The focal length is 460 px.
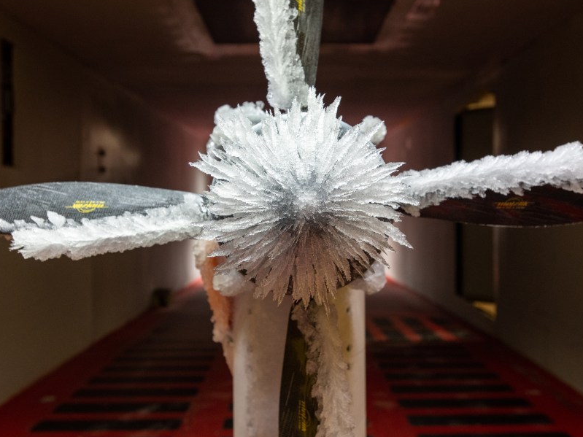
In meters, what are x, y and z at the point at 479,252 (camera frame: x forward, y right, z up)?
(4.06, 1.70, -0.31)

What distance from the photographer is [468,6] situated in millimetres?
2344

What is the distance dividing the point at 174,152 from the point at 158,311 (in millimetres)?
2176

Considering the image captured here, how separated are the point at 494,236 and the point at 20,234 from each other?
11.7 feet

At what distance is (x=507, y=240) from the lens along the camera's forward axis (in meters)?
3.26

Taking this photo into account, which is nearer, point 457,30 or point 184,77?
point 457,30

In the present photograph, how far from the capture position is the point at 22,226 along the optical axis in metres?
0.57

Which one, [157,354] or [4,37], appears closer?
[4,37]

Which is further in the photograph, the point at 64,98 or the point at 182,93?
the point at 182,93

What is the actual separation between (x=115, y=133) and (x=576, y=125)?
3.47 m

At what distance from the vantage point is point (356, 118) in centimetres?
447

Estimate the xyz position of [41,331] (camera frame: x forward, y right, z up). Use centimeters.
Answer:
(279, -149, -67)

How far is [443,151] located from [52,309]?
365cm

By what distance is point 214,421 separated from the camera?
2.17 m

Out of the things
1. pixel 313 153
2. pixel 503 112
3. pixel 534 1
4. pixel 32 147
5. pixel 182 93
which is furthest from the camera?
pixel 182 93

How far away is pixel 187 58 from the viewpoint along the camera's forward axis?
10.1 ft

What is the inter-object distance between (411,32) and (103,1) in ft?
5.59

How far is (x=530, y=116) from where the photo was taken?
2926mm

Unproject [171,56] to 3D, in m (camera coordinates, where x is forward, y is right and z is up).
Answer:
(3.07, -0.80, 1.09)

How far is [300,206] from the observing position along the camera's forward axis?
466 mm

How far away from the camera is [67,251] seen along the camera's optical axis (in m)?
0.55

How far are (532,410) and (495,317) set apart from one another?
4.34 ft

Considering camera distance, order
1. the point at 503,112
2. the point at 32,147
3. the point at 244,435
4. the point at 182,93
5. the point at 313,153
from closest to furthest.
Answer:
the point at 313,153
the point at 244,435
the point at 32,147
the point at 503,112
the point at 182,93
